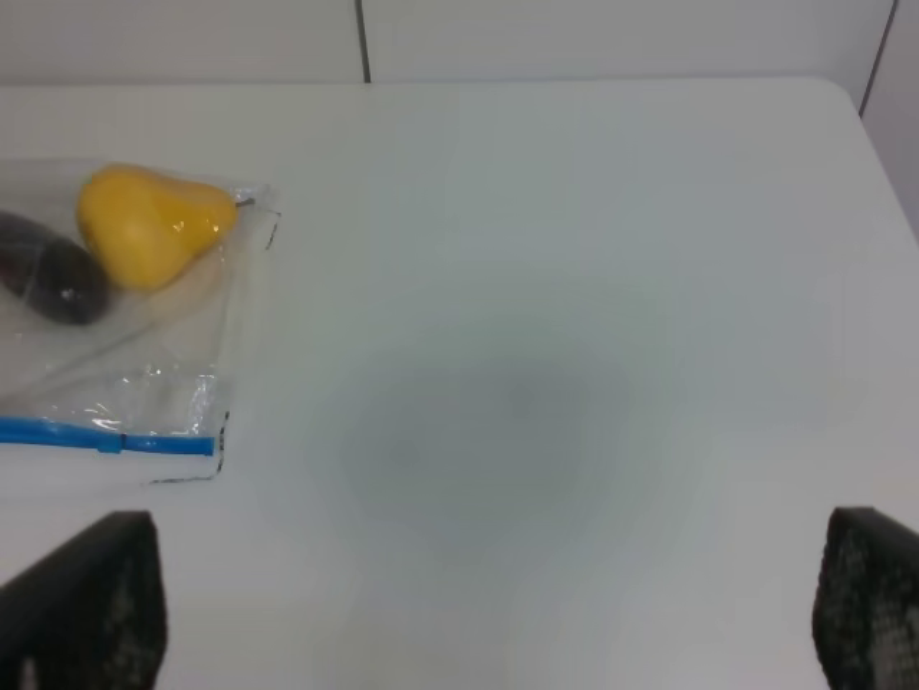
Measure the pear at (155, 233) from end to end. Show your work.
Physical size ~ 7.5 cm
Endpoints: (76, 213), (213, 248)
Size in pixels = sqrt((213 - 76)**2 + (248 - 213)**2) = 141 px
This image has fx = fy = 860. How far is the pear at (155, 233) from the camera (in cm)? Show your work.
Depth = focal length * physical size / size in pixels = 860 * 7.5 / 141 = 45.7 cm
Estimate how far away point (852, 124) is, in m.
0.604
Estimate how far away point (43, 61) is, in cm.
69.3
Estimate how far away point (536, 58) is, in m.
0.660
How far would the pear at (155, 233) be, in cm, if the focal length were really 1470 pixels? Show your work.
Depth = focal length * physical size / size in pixels = 1470 * 7.5 / 141 = 78.2 cm
